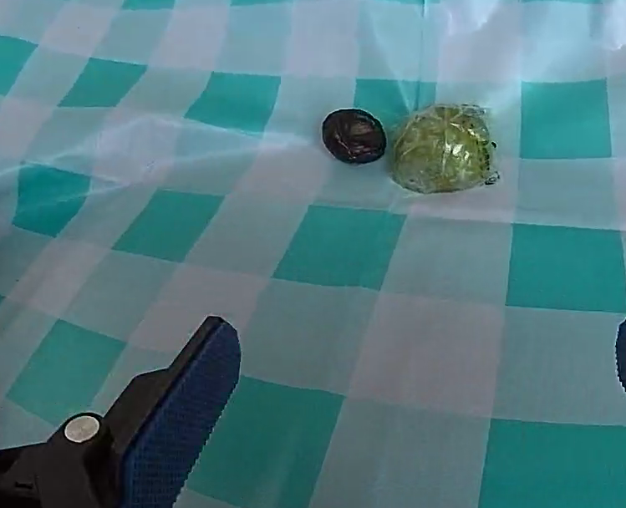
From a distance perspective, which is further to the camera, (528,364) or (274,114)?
(274,114)

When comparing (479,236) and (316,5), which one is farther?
(316,5)

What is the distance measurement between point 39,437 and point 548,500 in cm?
22.0

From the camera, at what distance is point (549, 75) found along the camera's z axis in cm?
29.3

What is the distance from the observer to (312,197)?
0.31m

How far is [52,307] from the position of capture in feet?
0.91

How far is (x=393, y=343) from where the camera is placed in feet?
0.72

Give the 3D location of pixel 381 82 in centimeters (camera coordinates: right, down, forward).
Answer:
(4.5, -11.8, 33.8)

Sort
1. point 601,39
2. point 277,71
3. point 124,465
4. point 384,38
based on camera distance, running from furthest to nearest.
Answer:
point 277,71 > point 384,38 > point 601,39 > point 124,465

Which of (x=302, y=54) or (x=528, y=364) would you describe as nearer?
(x=528, y=364)

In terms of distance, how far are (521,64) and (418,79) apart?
0.234 feet

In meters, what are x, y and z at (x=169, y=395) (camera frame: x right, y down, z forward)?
(-0.028, 0.027, 0.092)

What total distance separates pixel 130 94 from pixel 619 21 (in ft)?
1.16

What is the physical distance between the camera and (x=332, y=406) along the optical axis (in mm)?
203

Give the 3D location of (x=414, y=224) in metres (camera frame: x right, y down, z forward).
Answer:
(0.054, -0.016, 0.270)

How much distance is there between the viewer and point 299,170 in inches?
12.86

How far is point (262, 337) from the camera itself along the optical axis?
236mm

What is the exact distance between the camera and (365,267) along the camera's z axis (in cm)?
25.5

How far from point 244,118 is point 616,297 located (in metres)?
0.27

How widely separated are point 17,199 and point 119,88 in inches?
4.57

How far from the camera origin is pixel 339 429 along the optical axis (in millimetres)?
194

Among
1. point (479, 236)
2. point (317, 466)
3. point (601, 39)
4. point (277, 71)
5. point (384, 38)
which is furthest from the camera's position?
point (277, 71)

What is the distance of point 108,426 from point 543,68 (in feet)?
1.04
